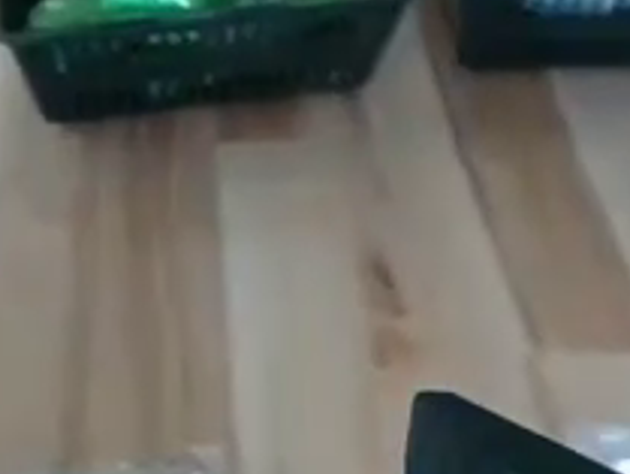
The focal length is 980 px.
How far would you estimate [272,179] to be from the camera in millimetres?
368

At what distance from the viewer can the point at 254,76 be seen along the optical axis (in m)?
0.374

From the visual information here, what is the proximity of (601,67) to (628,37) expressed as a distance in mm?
19

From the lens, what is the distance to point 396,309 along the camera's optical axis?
332mm

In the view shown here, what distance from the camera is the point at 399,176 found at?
374 millimetres

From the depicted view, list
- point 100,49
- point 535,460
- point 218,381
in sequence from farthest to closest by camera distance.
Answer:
1. point 100,49
2. point 218,381
3. point 535,460

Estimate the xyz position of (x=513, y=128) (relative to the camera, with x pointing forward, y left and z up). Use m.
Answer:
(0.397, -0.072, 0.041)

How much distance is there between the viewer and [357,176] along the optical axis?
1.223ft

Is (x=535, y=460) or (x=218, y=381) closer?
(x=535, y=460)

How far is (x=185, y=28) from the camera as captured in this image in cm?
34.5

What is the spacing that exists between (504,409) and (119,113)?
179mm

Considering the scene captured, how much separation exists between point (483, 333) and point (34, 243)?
0.506ft

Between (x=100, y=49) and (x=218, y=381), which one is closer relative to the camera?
(x=218, y=381)

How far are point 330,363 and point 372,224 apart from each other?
0.063 m

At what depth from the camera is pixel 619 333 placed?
33.4cm

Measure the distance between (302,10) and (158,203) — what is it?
0.277 feet

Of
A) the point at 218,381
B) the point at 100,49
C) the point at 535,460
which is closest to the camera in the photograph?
the point at 535,460

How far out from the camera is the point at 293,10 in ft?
1.147

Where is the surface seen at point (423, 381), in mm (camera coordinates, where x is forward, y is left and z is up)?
(314, -32, -45)

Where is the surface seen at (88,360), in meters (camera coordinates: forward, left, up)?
(0.306, 0.072, -0.040)

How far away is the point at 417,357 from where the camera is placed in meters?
0.320

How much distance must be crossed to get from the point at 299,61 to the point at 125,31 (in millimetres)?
68
